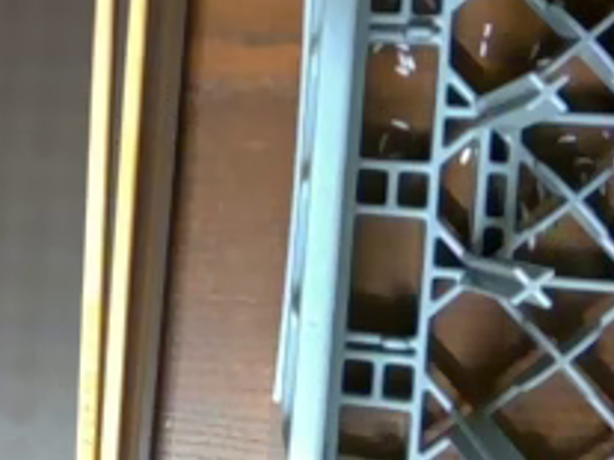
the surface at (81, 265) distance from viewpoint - 14.3in
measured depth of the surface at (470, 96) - 13.8in
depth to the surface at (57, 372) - 14.3in
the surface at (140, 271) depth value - 14.2in
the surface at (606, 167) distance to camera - 13.8in
